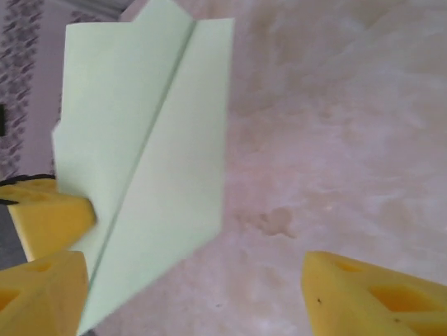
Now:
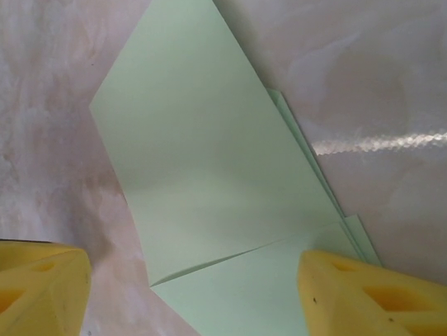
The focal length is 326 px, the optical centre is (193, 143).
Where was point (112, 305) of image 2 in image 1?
[241, 290]
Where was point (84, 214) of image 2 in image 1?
[230, 236]
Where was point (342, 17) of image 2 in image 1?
[389, 188]
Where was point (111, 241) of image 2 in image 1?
[248, 255]
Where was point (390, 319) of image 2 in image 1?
on the gripper
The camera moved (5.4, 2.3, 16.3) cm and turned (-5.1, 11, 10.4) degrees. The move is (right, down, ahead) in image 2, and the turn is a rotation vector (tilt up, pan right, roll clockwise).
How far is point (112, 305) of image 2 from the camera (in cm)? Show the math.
In image 1: (241, 290)
Lens distortion: small
With the camera's turn undone = (241, 290) rotated by (5.1, -11, -10.4) degrees = (200, 249)
Shift in x = 200 - 112 = 88 px
Pixels from centre = 200 - 193 = 7 px
Depth = (focal length * move right - pixels from centre * move ahead) / shift = (326 * 5.4 - 7 * 16.3) / 88 = (1760.4 - 114.1) / 88 = 1646.3 / 88 = 18.7 cm
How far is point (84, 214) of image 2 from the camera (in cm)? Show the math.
In image 1: (230, 236)
Lens distortion: small
With the camera's turn undone = (230, 236) rotated by (5.1, -11, -10.4) degrees = (181, 202)
Shift in x = 181 - 84 = 97 px
Pixels from centre = 181 - 193 = -12 px
Depth = (focal length * move right - pixels from centre * move ahead) / shift = (326 * 5.4 - (-12) * 16.3) / 97 = (1760.4 - (-195.6)) / 97 = 1956 / 97 = 20.2 cm
